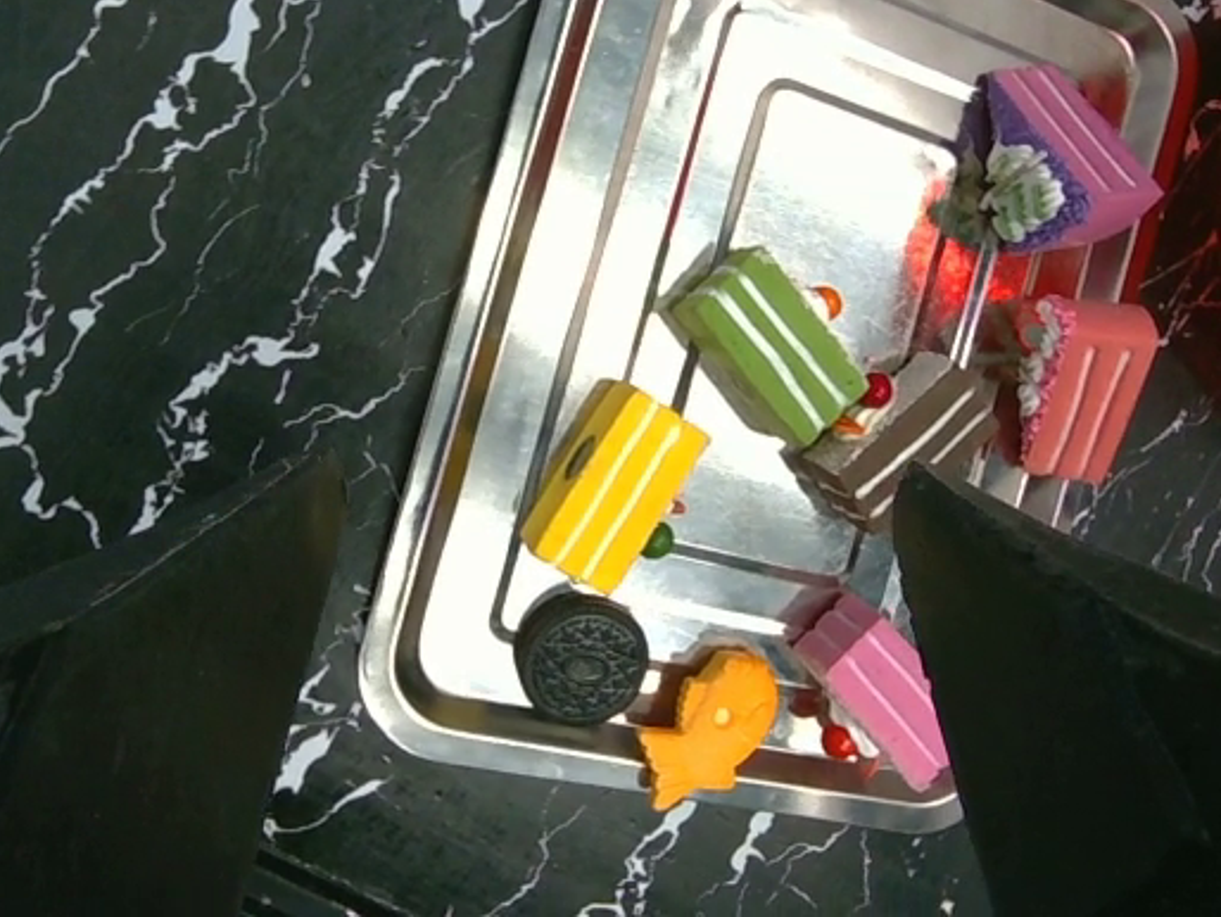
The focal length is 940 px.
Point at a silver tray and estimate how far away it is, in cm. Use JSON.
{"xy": [775, 13], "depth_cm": 33.8}
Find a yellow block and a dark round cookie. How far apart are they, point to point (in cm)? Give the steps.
Yellow block: at (618, 476), depth ≈ 30.6 cm
Dark round cookie: at (580, 649), depth ≈ 32.0 cm
Difference across the image ≈ 6.3 cm
Depth difference = 32.0 - 30.6 = 1.4 cm
Total distance = √(difference across the image² + depth difference²) = √(6.3² + 1.4²) = 6.5 cm
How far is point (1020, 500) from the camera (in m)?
0.38
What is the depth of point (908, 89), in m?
0.35
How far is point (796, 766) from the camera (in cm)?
35.6
